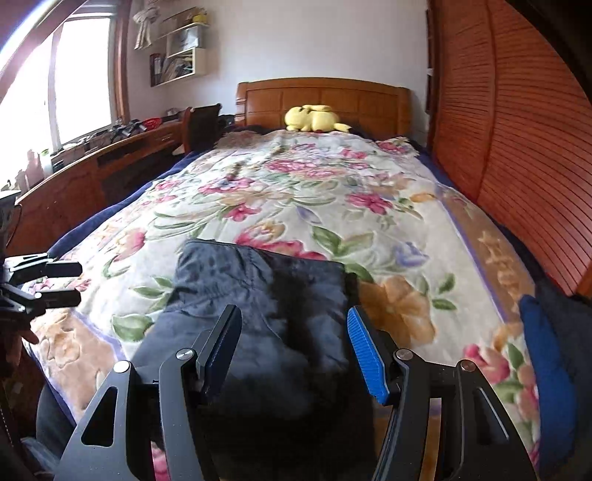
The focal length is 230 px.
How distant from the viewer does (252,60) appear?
1.454 meters

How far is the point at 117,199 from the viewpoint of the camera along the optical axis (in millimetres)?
1196

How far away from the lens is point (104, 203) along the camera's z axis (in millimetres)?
1060

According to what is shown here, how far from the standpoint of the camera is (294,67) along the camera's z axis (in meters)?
1.452

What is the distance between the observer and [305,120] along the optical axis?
4.637ft

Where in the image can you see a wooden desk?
[93, 167]

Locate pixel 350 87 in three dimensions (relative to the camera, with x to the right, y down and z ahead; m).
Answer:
(0.446, -1.272, 1.425)

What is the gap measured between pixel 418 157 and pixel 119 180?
202.9 centimetres

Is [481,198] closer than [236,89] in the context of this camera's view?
Yes

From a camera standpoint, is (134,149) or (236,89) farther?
(236,89)

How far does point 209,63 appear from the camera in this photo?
149.2 centimetres

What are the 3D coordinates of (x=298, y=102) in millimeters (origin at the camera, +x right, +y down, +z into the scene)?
(43, -1171, 1554)

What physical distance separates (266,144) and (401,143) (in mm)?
965

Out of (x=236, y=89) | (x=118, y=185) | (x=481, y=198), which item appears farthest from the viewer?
(x=236, y=89)

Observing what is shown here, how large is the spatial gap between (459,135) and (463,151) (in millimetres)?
113

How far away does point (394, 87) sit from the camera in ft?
4.411

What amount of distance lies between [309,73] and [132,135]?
149.5 cm

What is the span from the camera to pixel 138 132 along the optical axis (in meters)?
1.334
